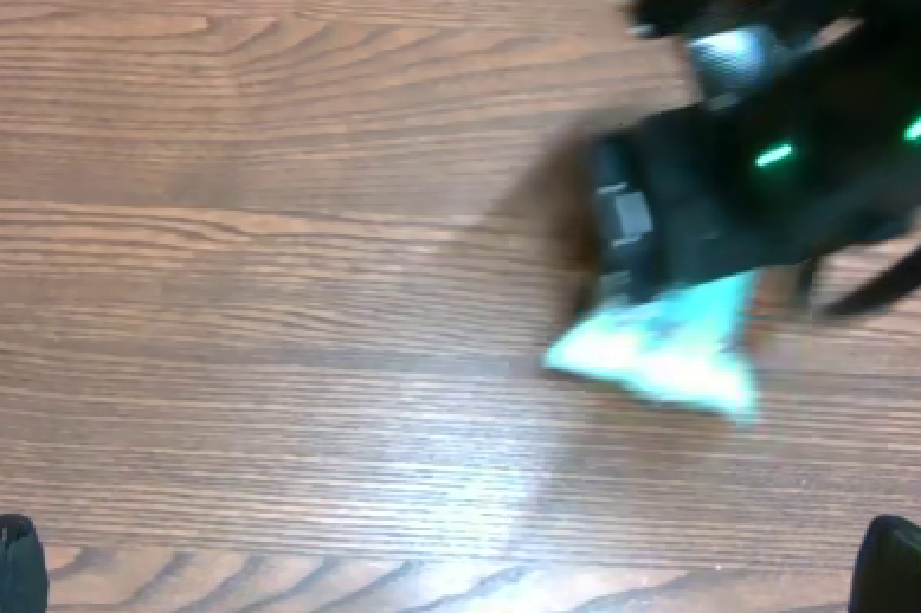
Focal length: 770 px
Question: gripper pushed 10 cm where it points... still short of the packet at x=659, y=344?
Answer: yep

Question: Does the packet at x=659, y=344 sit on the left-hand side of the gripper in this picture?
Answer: nope

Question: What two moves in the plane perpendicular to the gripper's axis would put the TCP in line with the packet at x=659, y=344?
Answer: 9.7 cm right / 9.6 cm down

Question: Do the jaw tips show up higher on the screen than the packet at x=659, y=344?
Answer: nope

